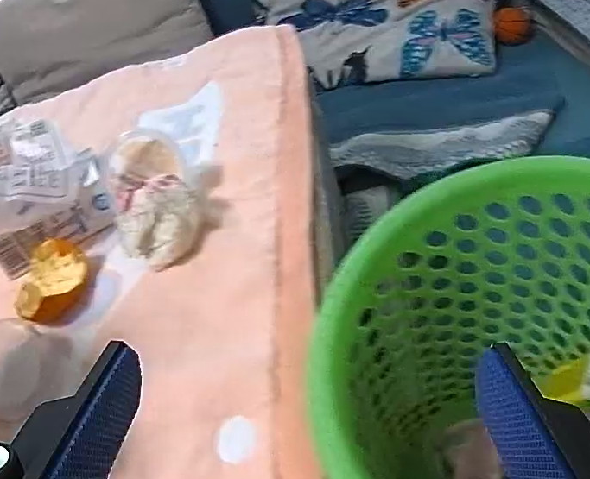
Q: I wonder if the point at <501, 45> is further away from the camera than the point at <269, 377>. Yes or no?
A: Yes
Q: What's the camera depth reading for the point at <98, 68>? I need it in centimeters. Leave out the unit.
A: 120.0
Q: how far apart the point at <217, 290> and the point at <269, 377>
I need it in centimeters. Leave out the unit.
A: 7.4
